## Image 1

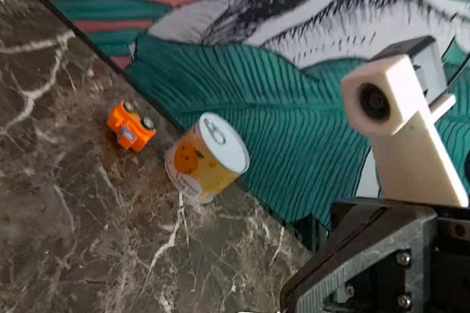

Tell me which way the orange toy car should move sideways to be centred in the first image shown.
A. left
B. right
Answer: B
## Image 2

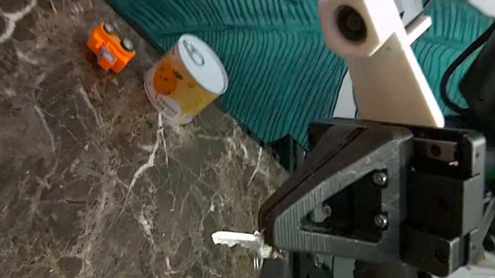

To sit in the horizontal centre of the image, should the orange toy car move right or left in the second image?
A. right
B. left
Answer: A
